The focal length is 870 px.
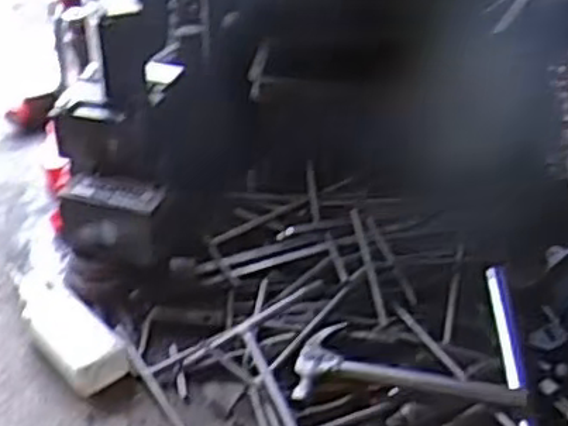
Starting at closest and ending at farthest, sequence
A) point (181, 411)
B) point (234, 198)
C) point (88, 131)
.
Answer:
point (181, 411) → point (88, 131) → point (234, 198)

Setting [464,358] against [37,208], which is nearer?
[464,358]

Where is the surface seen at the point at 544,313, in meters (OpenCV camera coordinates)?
(0.356, 0.138, 1.179)

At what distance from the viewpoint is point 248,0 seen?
135.4 cm

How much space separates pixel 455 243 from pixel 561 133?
0.242m

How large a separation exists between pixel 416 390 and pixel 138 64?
609 mm

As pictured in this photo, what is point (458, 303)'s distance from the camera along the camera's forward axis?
1268 mm

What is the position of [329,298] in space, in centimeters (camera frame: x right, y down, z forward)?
(6.4, 12.0, 121.7)

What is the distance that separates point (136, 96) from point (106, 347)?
374 millimetres

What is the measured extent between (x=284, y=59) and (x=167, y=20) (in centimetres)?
24.4

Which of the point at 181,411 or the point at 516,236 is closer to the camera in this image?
the point at 181,411

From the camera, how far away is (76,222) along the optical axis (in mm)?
1330

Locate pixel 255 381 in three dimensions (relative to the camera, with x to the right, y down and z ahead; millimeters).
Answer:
(-37, 219, 1133)

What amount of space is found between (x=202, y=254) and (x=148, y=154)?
0.570 ft

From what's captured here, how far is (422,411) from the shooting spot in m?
1.100

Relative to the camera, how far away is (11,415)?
1.111m

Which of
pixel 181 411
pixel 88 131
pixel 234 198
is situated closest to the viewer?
pixel 181 411

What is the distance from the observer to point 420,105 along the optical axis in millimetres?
1381

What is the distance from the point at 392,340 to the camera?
1.195m

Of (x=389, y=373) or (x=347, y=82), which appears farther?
(x=347, y=82)

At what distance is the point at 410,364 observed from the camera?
1156 mm

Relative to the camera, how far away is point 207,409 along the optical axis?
1125 mm

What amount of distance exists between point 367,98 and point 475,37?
7.67 inches
